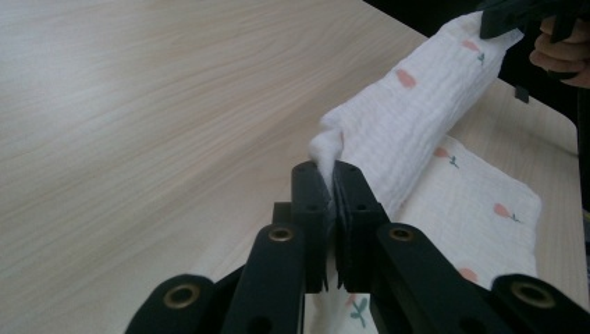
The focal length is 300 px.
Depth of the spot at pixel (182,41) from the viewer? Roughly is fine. The range from the camera to the spot at pixel (182,41) is 12 in.
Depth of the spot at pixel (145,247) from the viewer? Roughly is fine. The range from the camera to the spot at pixel (145,247) is 7 in.
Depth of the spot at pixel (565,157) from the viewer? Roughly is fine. The range from the camera to the spot at pixel (565,157) is 14 in.
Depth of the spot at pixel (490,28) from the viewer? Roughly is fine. The range from the camera to the spot at pixel (490,28) is 9 in.
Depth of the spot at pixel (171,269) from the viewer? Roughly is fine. The range from the camera to the spot at pixel (171,269) is 7 in.
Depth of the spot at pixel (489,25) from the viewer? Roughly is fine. The range from the camera to the spot at pixel (489,25) is 9 in.
